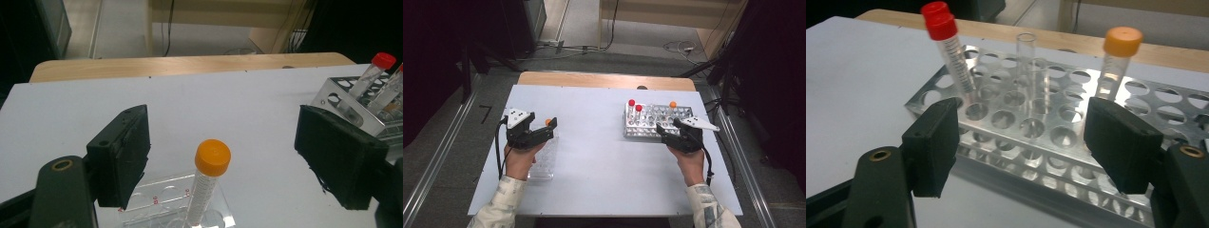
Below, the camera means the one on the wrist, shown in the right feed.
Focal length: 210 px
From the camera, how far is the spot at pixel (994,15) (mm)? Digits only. 1808
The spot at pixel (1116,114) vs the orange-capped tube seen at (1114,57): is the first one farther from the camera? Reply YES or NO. NO
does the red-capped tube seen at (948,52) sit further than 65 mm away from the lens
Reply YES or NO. YES
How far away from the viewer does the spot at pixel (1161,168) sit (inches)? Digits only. 2.7
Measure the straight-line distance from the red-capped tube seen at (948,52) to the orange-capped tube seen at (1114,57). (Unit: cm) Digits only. 11.5
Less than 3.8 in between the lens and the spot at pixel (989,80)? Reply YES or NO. NO
